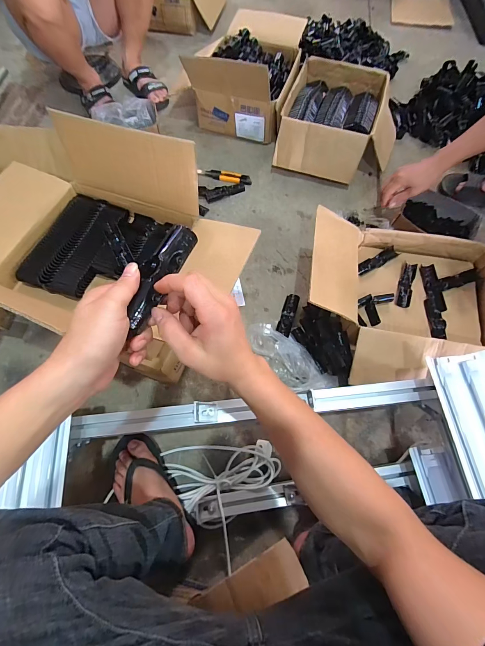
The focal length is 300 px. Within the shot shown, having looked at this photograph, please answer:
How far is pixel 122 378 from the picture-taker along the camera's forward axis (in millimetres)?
744

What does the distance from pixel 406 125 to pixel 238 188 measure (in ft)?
2.240

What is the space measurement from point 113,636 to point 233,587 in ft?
0.977

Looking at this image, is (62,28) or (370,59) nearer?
(62,28)

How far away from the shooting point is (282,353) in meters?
0.745

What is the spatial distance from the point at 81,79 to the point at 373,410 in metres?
1.397

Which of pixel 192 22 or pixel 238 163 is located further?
pixel 192 22

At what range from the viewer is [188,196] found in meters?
0.582

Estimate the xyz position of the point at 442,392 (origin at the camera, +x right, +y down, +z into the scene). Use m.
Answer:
(0.350, 0.123, 0.529)

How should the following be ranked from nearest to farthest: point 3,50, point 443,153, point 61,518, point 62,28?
point 61,518 → point 443,153 → point 62,28 → point 3,50

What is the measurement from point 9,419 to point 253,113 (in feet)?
3.619

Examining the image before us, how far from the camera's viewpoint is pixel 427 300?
0.737 meters

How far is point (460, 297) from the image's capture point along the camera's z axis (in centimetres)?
76.3

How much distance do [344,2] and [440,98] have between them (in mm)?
918

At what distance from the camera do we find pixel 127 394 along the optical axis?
2.403 ft

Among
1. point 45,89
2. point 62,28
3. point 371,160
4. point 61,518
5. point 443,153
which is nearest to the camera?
point 61,518

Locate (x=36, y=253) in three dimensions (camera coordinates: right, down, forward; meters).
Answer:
(-0.431, -0.145, 0.631)

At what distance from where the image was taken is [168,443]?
2.276 ft

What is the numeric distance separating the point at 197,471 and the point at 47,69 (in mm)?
1603

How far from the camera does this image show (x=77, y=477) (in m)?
0.648

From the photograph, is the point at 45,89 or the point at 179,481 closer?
the point at 179,481

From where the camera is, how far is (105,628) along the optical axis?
251 millimetres

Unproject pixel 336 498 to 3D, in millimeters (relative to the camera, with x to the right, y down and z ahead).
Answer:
(98, 183, 314)
